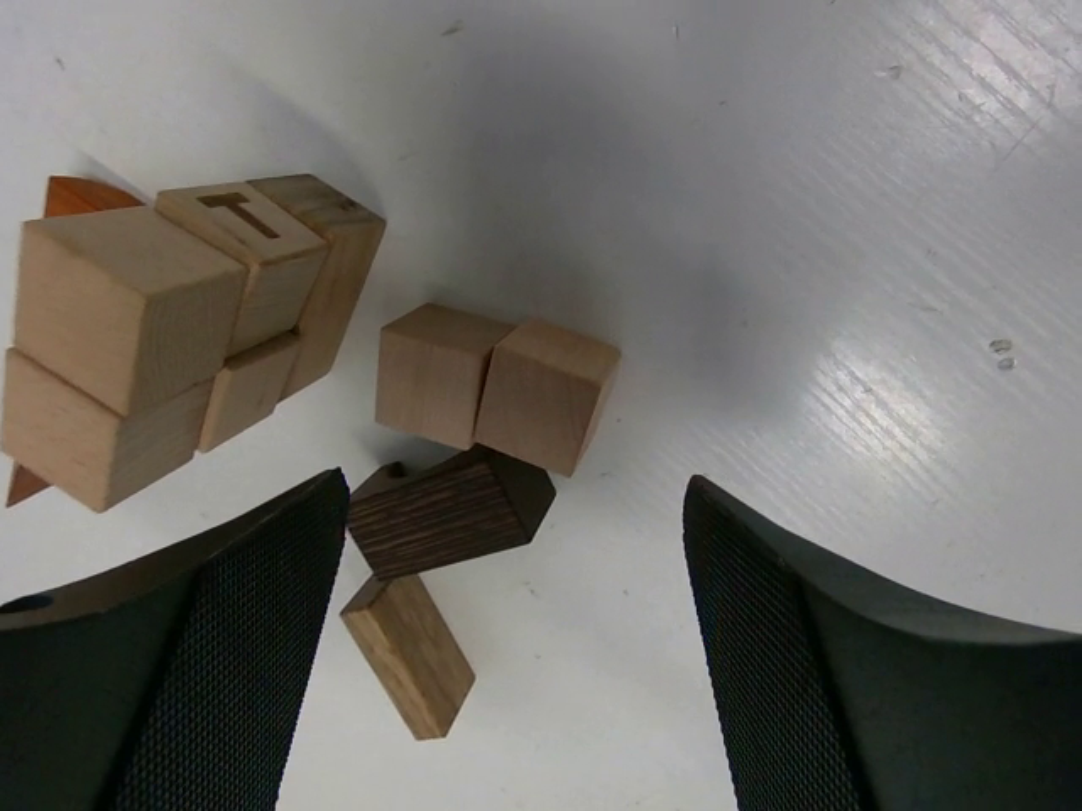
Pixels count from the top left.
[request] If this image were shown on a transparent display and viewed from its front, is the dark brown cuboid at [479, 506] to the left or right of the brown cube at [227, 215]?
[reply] Right
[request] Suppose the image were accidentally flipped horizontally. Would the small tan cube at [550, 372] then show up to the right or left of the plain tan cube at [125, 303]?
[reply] Left
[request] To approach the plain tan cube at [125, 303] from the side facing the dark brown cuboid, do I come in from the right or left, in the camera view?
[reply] Right
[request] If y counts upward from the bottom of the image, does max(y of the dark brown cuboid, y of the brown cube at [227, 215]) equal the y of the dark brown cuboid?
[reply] No
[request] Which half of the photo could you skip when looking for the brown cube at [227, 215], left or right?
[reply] Right
